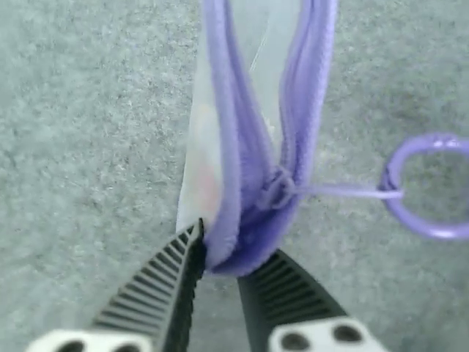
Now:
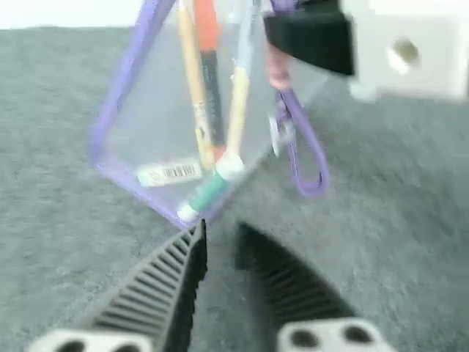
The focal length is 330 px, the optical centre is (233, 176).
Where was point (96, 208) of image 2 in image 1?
[60, 176]
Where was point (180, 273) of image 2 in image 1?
on the gripper
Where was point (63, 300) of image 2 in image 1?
[26, 279]
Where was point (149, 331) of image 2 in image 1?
on the gripper
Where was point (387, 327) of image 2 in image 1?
hidden
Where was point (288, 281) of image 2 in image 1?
on the gripper
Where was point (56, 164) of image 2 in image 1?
[12, 114]
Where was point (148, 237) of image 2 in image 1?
[118, 215]
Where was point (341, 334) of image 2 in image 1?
on the gripper
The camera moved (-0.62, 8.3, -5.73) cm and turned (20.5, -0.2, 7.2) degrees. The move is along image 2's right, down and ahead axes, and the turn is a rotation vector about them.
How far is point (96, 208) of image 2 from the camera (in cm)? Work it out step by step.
In image 1: (60, 176)
Lens distortion: small
Without the rotation = (60, 176) rotated by (-20.5, 0.2, -7.2) degrees = (57, 323)
Shift in y = 323 - 208 = 115 px
Pixels from centre = 323 - 176 = 147 px
Depth = (focal length × move down - pixels from centre × move ahead) / shift = (330 × 8.3 - 147 × (-5.73)) / 115 = (2739 - (-842.31)) / 115 = 3581.31 / 115 = 31.1 cm
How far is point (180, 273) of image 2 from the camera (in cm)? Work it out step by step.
In image 1: it moves with the camera, so can't triangulate
Depth by eye ≈ 9.9 cm
